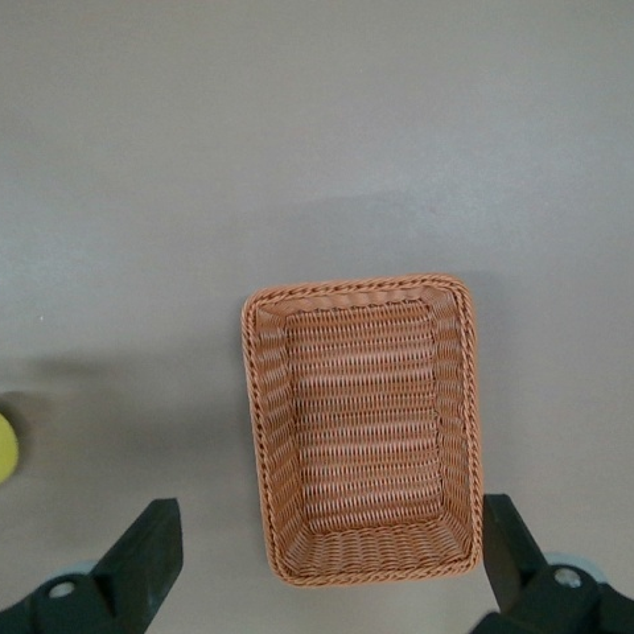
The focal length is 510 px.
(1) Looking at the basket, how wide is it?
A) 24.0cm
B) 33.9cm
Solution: A) 24.0cm
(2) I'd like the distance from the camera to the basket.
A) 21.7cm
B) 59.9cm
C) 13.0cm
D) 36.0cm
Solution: B) 59.9cm
